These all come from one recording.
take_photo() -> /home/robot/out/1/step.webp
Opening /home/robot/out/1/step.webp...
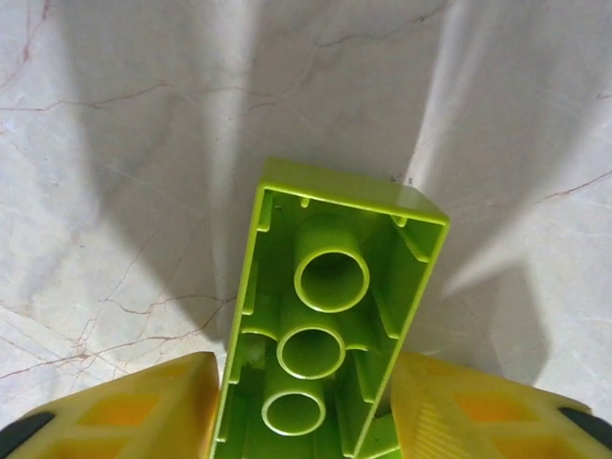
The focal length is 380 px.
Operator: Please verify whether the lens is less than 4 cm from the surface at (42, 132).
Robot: No.
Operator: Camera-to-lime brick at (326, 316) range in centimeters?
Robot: 7.8 cm.
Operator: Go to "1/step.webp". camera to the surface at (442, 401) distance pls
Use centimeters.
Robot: 6.6 cm.
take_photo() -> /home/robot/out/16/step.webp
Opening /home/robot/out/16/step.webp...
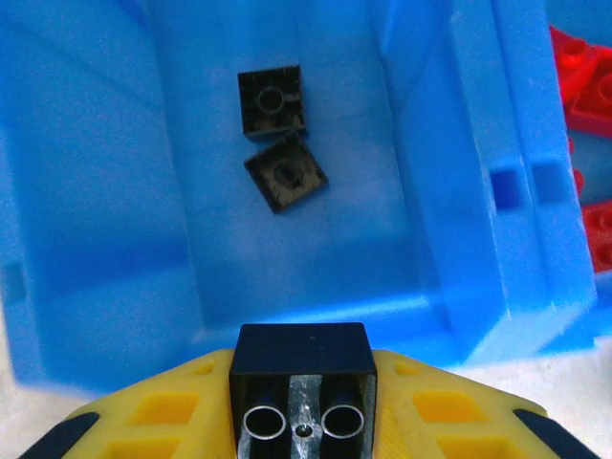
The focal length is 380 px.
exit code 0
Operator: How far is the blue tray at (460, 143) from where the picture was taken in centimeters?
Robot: 10.3 cm.
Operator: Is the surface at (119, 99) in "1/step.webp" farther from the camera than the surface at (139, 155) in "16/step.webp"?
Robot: No.
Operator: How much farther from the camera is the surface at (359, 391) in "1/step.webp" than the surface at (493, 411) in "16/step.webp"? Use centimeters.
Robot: 2.3 cm.
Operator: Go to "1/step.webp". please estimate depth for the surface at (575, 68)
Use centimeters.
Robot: 7.3 cm.
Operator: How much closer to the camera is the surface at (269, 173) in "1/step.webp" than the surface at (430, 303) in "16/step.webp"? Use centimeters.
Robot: 12.1 cm.
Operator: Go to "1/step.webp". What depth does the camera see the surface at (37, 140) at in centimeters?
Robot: 7.6 cm.
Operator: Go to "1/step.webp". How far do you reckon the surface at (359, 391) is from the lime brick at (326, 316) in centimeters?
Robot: 2.2 cm.
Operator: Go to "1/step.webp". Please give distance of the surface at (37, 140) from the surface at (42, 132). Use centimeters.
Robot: 0.2 cm.
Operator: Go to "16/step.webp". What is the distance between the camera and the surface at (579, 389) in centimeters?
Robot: 19.5 cm.
